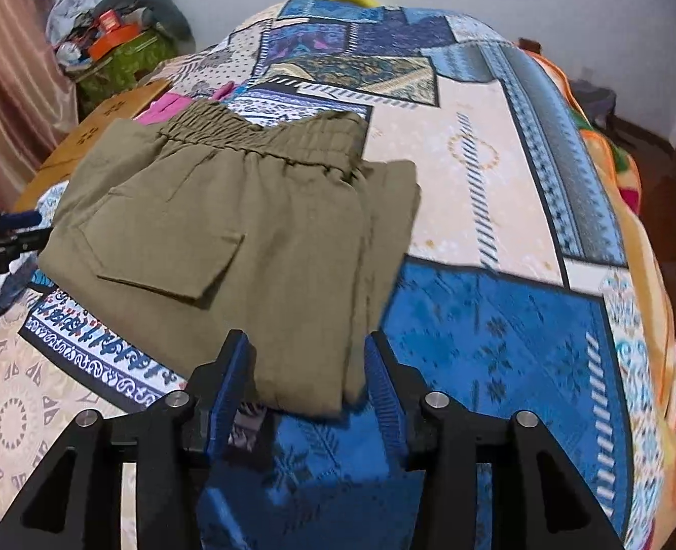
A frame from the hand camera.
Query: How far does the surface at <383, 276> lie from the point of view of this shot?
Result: 6.4 inches
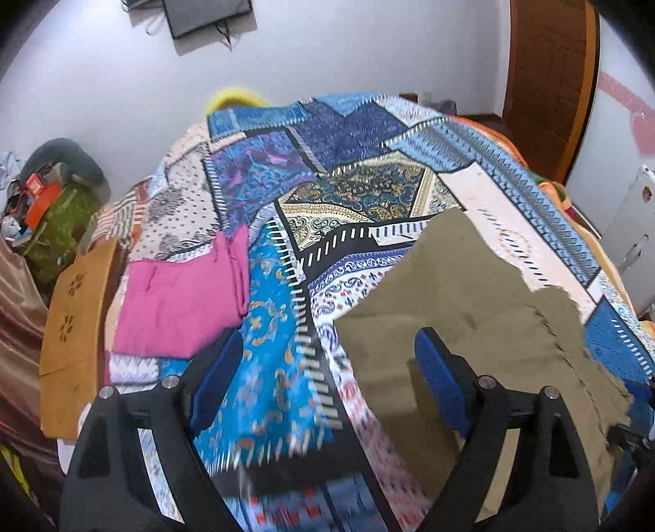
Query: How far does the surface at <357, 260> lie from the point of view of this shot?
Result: 9.0 inches
